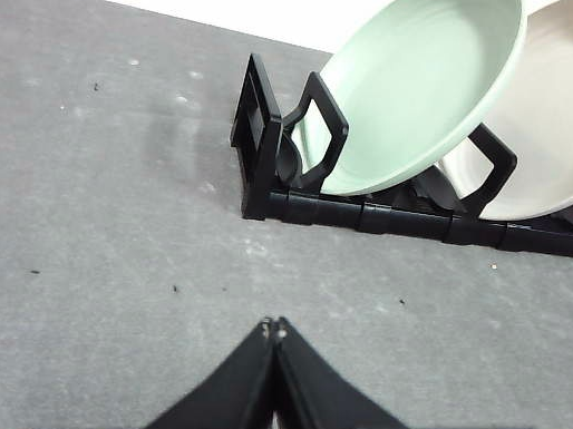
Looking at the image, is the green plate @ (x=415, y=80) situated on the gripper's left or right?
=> right
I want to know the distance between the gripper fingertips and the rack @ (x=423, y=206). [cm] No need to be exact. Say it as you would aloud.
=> thirty-two centimetres
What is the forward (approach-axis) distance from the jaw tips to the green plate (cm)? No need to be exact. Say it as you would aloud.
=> twenty-nine centimetres
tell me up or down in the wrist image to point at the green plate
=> up
